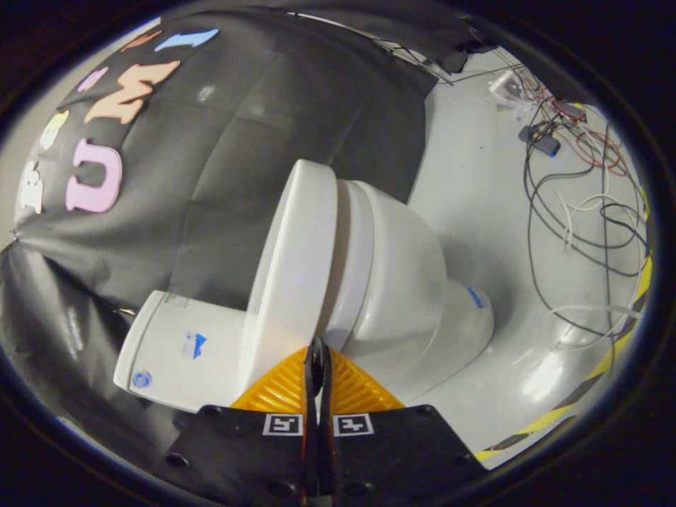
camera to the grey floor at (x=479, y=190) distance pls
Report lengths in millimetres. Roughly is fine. 481
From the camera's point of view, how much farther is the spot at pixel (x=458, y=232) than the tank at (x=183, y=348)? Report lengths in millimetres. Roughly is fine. 169
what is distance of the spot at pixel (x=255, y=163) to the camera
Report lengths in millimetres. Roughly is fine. 581
